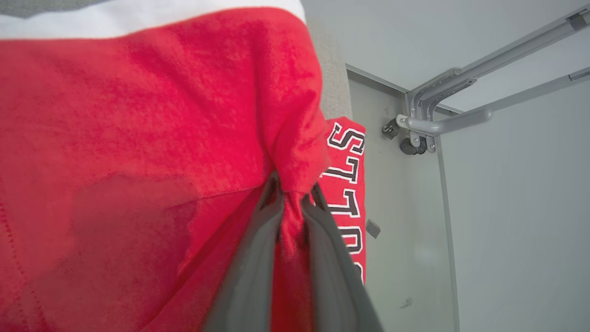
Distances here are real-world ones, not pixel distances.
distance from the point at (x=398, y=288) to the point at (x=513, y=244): 300 mm
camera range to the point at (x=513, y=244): 528 mm
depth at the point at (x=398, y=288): 587 mm
